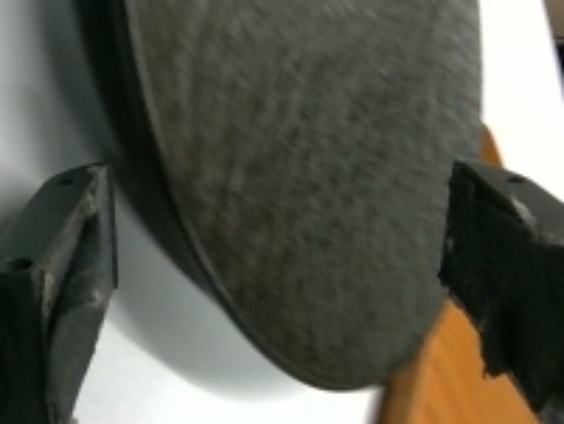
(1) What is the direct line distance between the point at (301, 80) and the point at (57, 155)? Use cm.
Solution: 7.4 centimeters
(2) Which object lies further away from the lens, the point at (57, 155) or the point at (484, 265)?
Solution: the point at (57, 155)
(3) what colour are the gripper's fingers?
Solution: black
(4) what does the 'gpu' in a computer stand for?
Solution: graphics processing unit
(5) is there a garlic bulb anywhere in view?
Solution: no, there's no garlic bulb in view.
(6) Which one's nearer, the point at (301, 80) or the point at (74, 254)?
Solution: the point at (74, 254)
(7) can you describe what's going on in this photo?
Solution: a big dark grey object with a rounded end and a speckled flat face fills the middle of the view, between two black gripper fingers. behind it there's a pale surface, and something orange sits at the lower right. the picture is a bit blurry.
